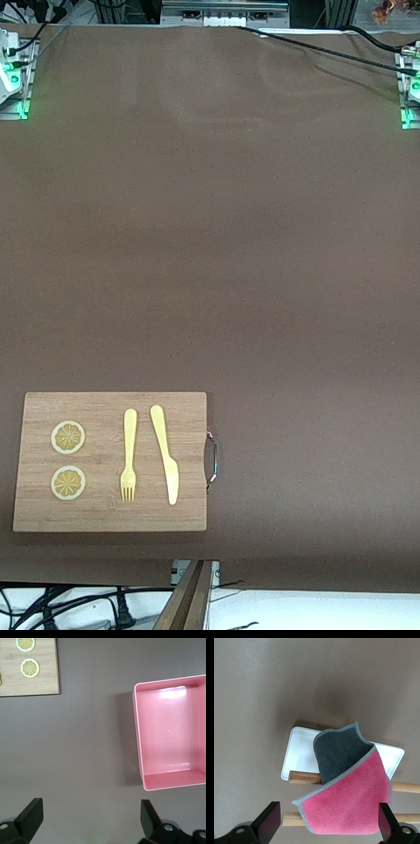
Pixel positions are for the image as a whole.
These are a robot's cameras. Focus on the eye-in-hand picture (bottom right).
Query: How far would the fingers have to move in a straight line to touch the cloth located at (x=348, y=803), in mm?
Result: Approx. 45 millimeters.
